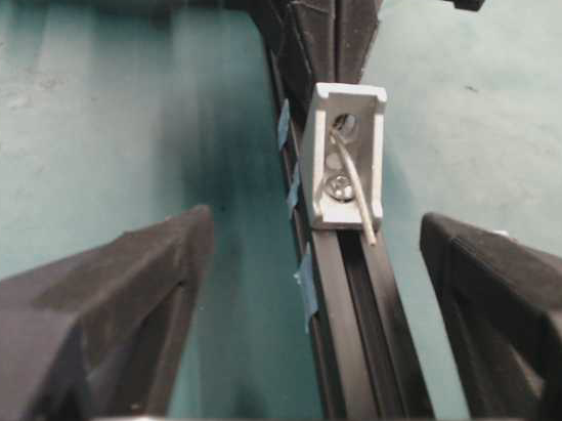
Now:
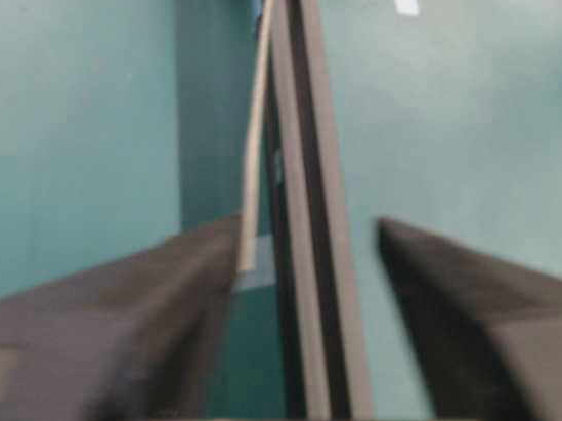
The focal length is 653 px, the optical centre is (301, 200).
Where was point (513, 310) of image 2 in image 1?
on the gripper
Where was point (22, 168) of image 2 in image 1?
out of view
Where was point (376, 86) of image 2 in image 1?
hidden
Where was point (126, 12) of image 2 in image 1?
hidden
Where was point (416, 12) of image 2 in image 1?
hidden
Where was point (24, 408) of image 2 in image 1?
on the gripper
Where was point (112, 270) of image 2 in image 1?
on the gripper
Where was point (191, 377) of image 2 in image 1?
on the gripper
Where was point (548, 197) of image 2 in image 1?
out of view
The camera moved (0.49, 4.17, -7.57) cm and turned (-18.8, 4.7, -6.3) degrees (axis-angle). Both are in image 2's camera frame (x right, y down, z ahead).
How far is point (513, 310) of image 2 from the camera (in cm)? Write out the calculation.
Match in image 1: it moves with the camera, so can't triangulate
Depth: about 10.1 cm
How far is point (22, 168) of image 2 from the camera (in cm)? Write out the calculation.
Match in image 1: out of view, so can't triangulate
Depth: about 21.6 cm
